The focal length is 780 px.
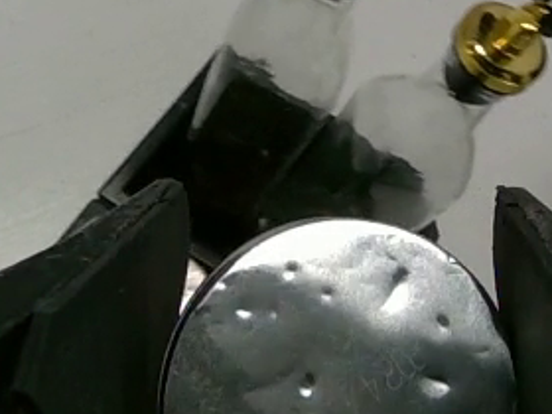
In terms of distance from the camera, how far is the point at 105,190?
403 millimetres

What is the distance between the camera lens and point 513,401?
11.7cm

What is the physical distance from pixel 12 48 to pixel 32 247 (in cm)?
13.1

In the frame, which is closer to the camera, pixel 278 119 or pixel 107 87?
pixel 278 119

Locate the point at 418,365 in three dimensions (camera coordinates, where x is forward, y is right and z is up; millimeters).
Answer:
(117, 21, -23)

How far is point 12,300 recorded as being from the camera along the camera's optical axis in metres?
0.095

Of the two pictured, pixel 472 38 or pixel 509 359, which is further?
pixel 472 38

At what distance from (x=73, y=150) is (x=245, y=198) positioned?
0.127 meters

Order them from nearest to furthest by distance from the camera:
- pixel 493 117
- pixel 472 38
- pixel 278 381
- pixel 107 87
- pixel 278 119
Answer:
pixel 278 381 < pixel 472 38 < pixel 278 119 < pixel 107 87 < pixel 493 117

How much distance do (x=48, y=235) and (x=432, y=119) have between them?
10.07 inches

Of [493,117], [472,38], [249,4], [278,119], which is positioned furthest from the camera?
[493,117]

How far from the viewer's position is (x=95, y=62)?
51.2 cm

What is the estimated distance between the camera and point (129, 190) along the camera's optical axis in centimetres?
40.7

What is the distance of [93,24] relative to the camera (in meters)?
0.521

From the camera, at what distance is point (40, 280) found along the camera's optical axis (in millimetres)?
101

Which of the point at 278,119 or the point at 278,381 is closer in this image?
the point at 278,381

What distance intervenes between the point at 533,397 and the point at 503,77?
0.171m

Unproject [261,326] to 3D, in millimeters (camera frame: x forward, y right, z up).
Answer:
(117, -2, -17)

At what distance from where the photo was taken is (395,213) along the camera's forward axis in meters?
0.347

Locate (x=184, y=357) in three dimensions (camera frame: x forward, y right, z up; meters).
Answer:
(0.116, -0.013, -0.021)

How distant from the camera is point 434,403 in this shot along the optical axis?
0.381ft

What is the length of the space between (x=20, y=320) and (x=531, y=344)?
0.232 feet

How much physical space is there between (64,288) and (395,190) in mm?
248
